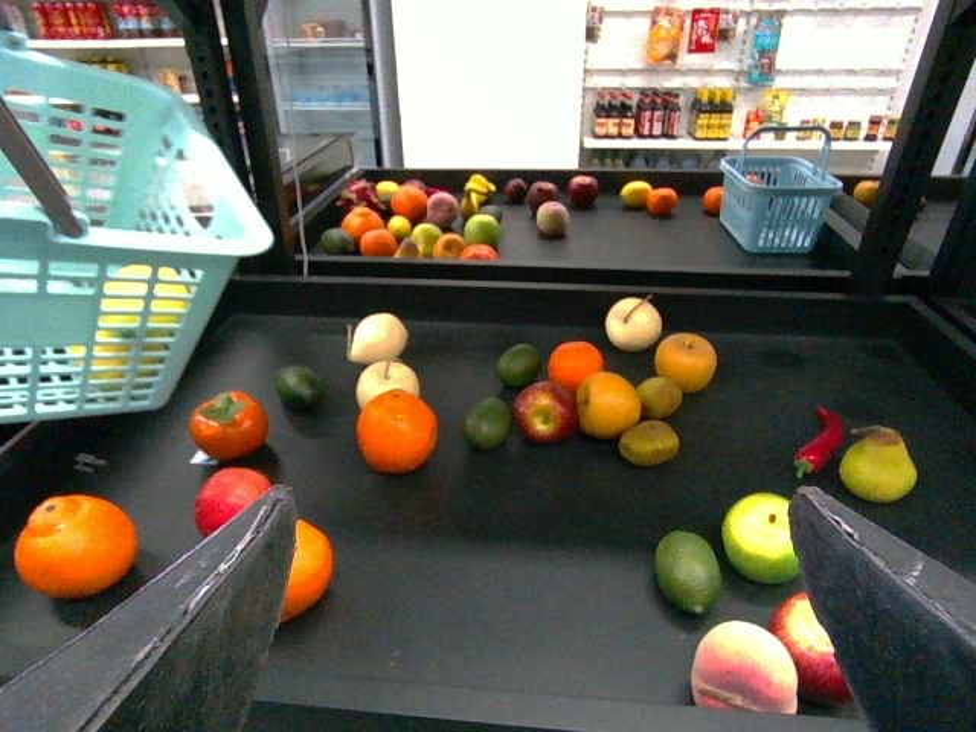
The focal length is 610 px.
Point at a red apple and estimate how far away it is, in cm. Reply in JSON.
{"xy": [545, 410], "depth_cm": 76.6}
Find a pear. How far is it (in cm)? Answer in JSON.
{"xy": [879, 465], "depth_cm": 67.9}
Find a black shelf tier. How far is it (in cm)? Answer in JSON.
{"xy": [475, 578], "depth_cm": 60.7}
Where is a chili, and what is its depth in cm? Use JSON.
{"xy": [821, 443], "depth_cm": 75.4}
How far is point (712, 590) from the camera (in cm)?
56.0
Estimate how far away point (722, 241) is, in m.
1.537
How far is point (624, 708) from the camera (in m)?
0.436
